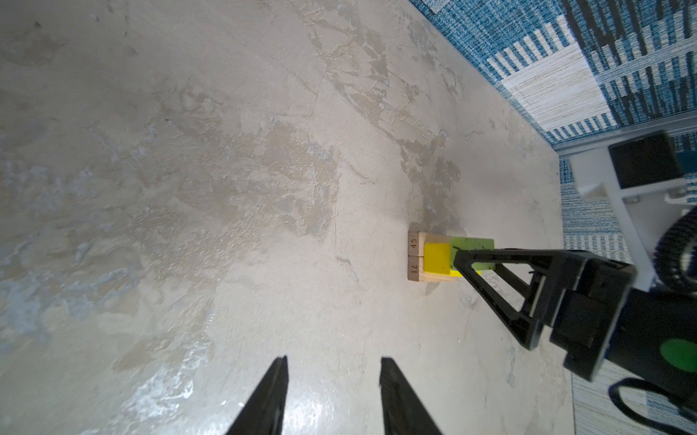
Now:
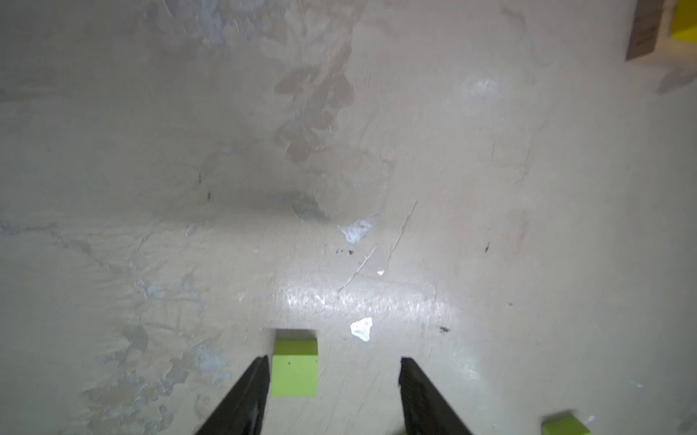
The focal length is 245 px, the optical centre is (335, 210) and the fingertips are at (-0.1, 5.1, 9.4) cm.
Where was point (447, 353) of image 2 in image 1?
out of view
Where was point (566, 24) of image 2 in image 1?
[374, 262]
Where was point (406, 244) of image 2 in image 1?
out of view
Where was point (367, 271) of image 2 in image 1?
out of view
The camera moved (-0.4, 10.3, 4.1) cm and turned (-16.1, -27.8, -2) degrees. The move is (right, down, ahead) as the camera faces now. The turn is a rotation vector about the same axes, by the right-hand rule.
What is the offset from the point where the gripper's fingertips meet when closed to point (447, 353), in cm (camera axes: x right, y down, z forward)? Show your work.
Same point in image 1: out of view, so can't triangulate
Depth ≈ 19.0 cm
Right of the camera ≈ 8.8 cm
Down from the camera ≈ 10.4 cm
Offset = (right, down, depth) - fingertips = (8.8, 10.4, 19.0) - (-0.1, 5.1, 9.4) = (8.9, 5.3, 9.6) cm
Is that point where the fingertips would close? no
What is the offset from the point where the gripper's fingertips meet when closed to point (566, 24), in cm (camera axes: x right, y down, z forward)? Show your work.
Same point in image 1: (374, 262)
Lens distortion: small, but non-square pixels can throw off triangulation
Depth ≈ 16.1 cm
Right of the camera ≈ 15.4 cm
Down from the camera ≈ -11.5 cm
Offset = (right, down, depth) - fingertips = (15.4, -11.5, 16.1) - (-0.1, 5.1, 9.4) = (15.5, -16.6, 6.7) cm
Is that point where the fingertips would close? no
